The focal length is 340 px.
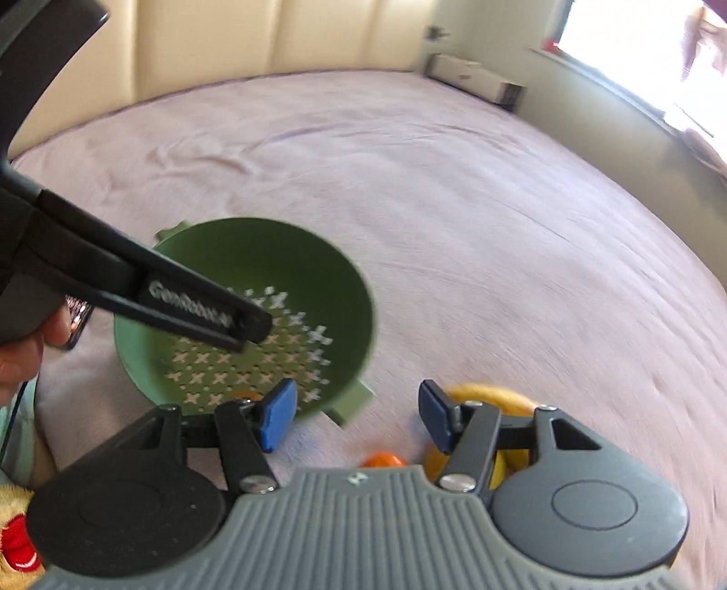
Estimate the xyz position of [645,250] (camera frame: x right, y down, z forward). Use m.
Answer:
(0.790, -0.153, 0.683)

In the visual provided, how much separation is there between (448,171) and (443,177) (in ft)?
0.129

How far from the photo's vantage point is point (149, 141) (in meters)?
0.521

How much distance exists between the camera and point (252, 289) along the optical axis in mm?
329

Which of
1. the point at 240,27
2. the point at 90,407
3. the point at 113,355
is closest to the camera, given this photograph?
the point at 90,407

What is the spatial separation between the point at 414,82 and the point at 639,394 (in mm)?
1441

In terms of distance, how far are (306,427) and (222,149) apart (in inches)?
19.85

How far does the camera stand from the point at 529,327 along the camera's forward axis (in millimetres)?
386

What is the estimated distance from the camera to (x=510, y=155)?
32.74 inches

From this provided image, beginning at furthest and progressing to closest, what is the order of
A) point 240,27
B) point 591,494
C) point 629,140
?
1. point 629,140
2. point 240,27
3. point 591,494

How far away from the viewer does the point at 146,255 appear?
7.2 cm

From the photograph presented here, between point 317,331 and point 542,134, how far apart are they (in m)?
1.450

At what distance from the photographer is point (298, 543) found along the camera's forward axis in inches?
1.66

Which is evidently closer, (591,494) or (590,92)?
(591,494)

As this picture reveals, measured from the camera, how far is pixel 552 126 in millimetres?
1684

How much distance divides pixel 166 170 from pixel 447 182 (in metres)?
0.502

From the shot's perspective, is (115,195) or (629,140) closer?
(115,195)

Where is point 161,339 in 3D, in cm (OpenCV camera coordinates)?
(-17.3, 2.9, 26.2)

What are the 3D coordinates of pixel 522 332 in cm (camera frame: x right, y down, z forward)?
(19.7, 3.2, 37.8)

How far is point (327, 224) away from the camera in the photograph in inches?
17.06

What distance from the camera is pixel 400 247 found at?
0.435 metres

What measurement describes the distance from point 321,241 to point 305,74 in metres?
1.083

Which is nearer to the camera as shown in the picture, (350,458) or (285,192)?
(350,458)
